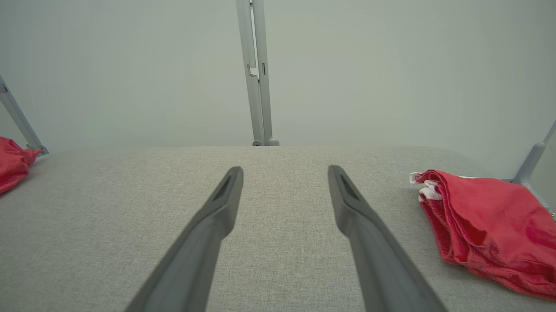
Q1. Please report the distance between the lens and the point at (428, 104).
A1. 67.4 centimetres

Q2. Are the camera and the point at (240, 29) separated by more than 30 centimetres? Yes or no?
A2. Yes

Q3. Between the point at (301, 290) and the point at (296, 165), which is nearer the lens?
A3. The point at (301, 290)

Q4. Determine the distance from the point at (380, 74) to the point at (428, 104).
A4. 19.0 centimetres

Q5. What distance separates the point at (380, 74) from the camera?
A5. 64.7 centimetres

Q6. what depth is the point at (45, 53) at
A6. 69.9 centimetres

Q7. How much distance separates the camera from the point at (80, 197)?
A7. 33.9 centimetres

